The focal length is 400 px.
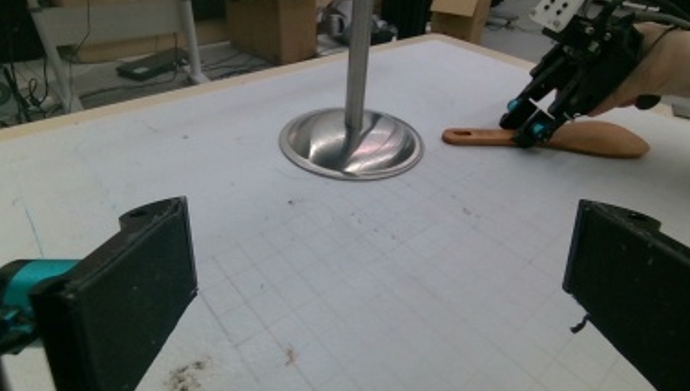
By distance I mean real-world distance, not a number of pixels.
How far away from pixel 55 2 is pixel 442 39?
1.96 metres

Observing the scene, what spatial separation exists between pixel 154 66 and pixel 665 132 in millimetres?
2224

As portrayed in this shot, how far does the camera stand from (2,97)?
4.388ft

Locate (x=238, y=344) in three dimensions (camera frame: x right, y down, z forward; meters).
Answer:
(-0.061, 0.085, 0.226)

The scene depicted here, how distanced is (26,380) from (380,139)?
328mm

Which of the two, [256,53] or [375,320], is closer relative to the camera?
[375,320]

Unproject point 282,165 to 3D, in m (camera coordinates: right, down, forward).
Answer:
(-0.060, -0.028, 0.375)

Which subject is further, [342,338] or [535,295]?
[535,295]

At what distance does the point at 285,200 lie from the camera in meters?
0.33

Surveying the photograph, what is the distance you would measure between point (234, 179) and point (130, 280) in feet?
0.97

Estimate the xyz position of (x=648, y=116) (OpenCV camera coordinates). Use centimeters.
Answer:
(39.8, -10.4, 51.9)

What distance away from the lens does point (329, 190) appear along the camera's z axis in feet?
1.13

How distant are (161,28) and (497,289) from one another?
6.804ft

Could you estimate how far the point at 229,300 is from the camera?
0.818 ft

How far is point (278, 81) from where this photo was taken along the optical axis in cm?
53.5

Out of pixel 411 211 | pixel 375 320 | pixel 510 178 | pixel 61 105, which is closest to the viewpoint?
pixel 375 320

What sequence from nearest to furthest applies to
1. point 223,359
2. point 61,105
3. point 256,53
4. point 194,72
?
point 223,359
point 61,105
point 194,72
point 256,53

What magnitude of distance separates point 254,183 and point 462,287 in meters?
0.19

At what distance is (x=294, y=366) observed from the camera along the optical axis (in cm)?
21.8

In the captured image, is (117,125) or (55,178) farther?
(117,125)

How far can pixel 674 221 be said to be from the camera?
34.0 cm

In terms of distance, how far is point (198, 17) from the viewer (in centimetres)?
241.1

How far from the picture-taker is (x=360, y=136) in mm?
412
